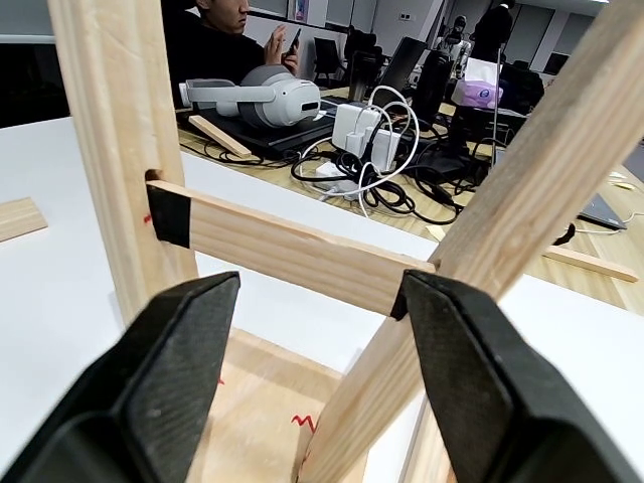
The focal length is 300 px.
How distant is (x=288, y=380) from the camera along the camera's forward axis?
195mm

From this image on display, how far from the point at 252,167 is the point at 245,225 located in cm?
43.9

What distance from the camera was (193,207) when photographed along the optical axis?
0.132 meters

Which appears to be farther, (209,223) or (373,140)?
(373,140)

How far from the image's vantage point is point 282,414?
0.178m

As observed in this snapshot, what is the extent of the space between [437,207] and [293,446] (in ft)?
1.463

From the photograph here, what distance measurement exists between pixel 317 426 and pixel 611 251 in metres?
0.564

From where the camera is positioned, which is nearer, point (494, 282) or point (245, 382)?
point (494, 282)

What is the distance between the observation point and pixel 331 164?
0.529 metres

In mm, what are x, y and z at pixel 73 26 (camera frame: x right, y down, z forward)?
(-85, -80, 102)

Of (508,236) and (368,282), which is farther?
(368,282)

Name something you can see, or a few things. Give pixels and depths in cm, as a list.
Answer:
- crossbar (292, 252): 12.5 cm
- leaning leg (523, 192): 8.4 cm

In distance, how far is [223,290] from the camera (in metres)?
0.090

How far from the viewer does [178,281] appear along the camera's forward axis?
15.7cm

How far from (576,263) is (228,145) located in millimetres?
581

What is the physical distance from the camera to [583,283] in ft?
1.297

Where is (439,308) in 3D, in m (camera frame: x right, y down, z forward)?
(0.030, 0.013, 0.078)

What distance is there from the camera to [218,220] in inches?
5.15
